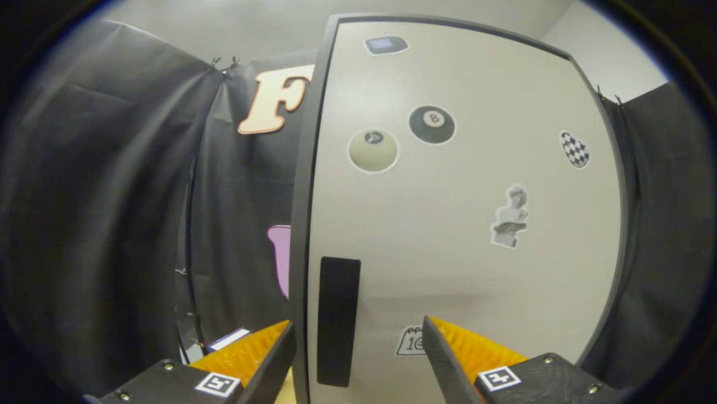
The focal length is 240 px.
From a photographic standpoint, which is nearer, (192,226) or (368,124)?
(368,124)

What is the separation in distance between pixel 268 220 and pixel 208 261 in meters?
0.27

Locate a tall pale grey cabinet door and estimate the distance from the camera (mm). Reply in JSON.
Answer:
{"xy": [466, 247], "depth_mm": 172}

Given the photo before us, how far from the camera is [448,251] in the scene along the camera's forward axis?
17.4 cm

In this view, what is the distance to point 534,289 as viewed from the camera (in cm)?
15.7

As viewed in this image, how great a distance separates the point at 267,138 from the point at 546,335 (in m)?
0.80

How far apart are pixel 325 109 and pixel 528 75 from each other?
0.23 meters

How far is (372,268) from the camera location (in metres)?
0.18

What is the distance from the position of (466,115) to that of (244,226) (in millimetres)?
646

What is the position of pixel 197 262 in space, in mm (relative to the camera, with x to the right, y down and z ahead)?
(-529, 209, 652)

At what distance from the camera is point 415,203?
7.22 inches

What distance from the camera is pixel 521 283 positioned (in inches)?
6.30

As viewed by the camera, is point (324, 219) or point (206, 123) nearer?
point (324, 219)

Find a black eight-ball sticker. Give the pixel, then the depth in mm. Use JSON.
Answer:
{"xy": [431, 126], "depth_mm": 192}

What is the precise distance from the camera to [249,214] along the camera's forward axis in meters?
0.66

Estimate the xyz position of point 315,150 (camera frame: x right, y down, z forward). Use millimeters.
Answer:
(-37, -51, 203)

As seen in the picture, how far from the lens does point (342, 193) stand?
19.3cm

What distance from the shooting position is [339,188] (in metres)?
0.19
